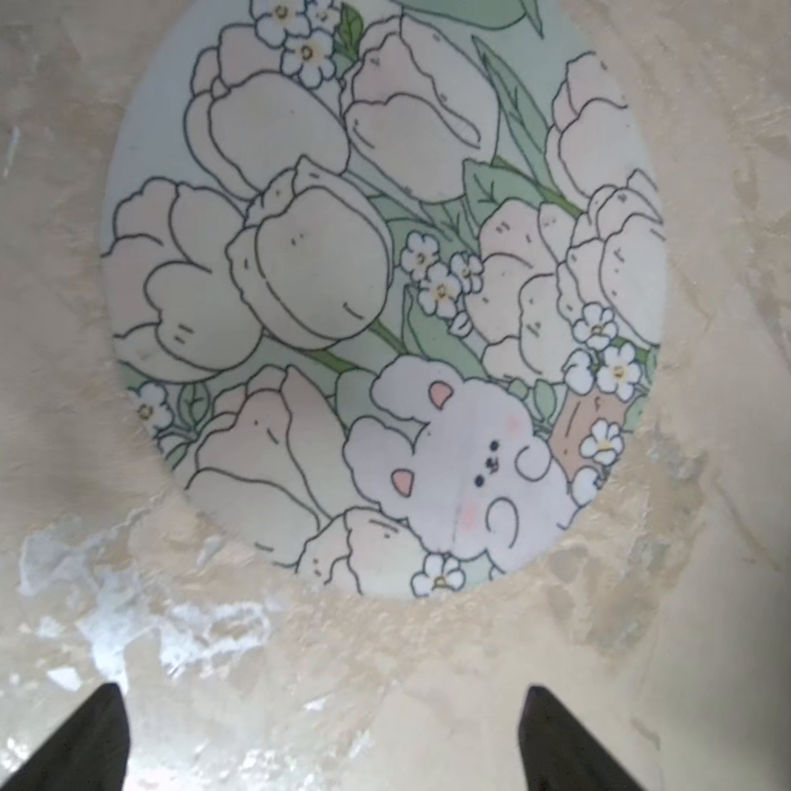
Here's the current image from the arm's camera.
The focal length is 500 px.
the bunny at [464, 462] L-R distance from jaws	right: 4 cm
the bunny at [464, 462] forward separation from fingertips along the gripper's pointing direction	7 cm
